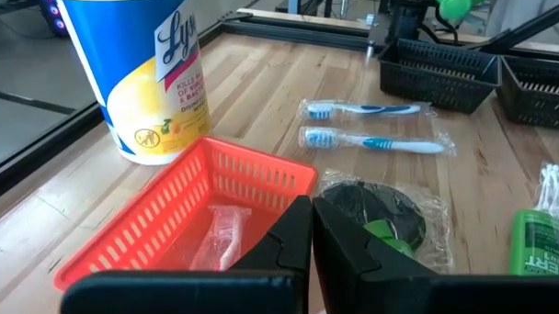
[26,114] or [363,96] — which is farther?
[26,114]

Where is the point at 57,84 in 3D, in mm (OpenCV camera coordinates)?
(-1728, -569, 2331)

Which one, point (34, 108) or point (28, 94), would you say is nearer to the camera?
point (34, 108)

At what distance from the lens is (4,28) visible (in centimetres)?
319.3

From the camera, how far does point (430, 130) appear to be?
1.234 feet

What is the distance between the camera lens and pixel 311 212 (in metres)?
0.090

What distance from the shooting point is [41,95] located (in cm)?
220.6

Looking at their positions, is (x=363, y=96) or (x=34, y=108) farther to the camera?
(x=34, y=108)

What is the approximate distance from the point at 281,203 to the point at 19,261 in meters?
0.213

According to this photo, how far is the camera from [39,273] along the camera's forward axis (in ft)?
0.743

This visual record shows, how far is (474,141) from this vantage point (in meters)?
0.361

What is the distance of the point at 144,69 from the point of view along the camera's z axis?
25.0 centimetres

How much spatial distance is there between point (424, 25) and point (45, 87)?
2720 mm

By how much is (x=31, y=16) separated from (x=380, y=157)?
4.686 metres

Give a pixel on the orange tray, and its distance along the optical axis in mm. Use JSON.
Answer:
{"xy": [185, 220], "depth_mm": 258}

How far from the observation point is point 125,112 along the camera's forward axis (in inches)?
10.84

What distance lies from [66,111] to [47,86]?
49.3cm

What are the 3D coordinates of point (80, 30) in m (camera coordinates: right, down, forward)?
(-0.153, -0.097, 0.231)
